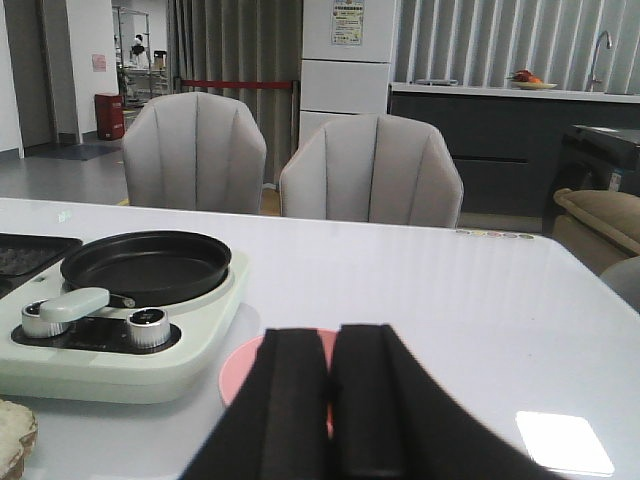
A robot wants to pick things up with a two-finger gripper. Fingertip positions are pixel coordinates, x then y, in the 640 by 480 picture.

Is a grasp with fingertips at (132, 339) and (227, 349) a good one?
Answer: No

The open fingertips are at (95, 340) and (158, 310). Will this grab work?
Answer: No

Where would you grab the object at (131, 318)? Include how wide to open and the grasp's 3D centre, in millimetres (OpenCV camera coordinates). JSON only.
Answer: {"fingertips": [[120, 342], [173, 324]], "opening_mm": 44, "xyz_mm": [-134, 83, 393]}

